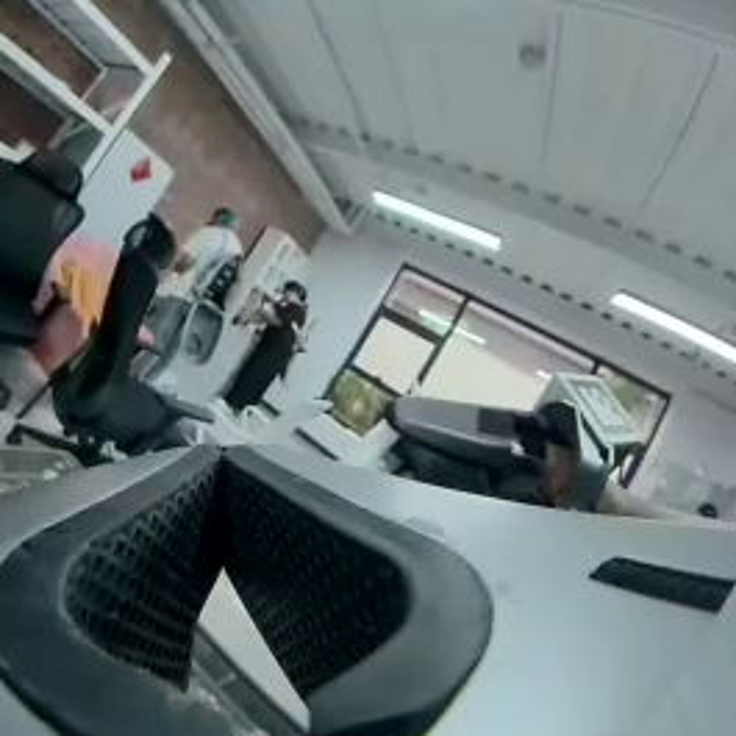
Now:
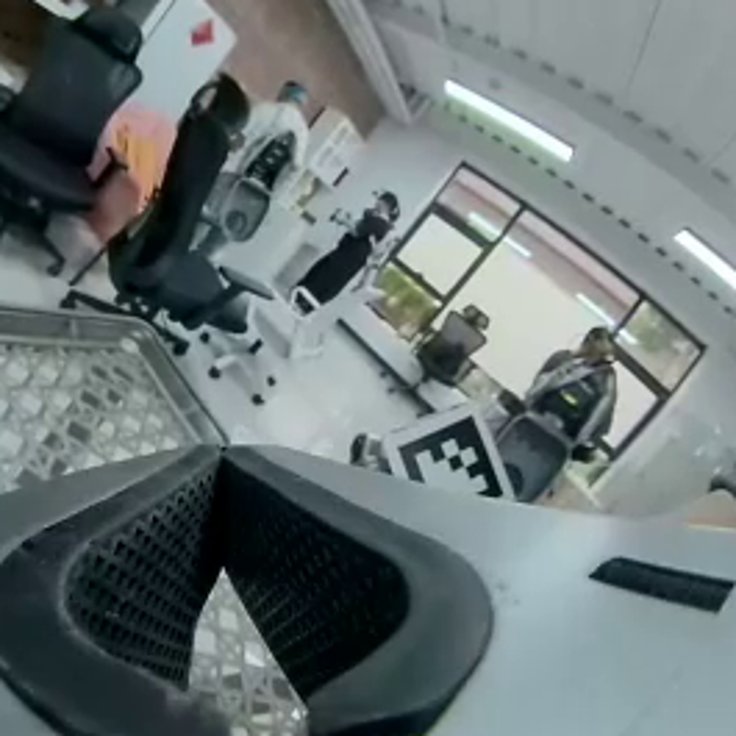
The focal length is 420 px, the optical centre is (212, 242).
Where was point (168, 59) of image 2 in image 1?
[108, 196]
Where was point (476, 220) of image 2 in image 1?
[426, 317]
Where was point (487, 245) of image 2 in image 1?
[439, 340]
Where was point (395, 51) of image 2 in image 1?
[327, 169]
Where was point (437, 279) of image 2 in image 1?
[394, 379]
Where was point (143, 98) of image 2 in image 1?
[86, 233]
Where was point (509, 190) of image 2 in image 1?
[452, 284]
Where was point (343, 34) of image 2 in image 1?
[276, 159]
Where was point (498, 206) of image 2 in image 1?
[446, 300]
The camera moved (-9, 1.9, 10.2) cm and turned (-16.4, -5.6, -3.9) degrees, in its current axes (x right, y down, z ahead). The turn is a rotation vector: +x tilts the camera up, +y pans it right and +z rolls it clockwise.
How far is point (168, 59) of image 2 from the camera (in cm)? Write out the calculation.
Match in image 1: (108, 196)
Lens distortion: too large to triangulate
Depth ≈ 225.1 cm
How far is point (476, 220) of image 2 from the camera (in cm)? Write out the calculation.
Match in image 1: (426, 317)
Lens distortion: too large to triangulate
Depth ≈ 456.8 cm
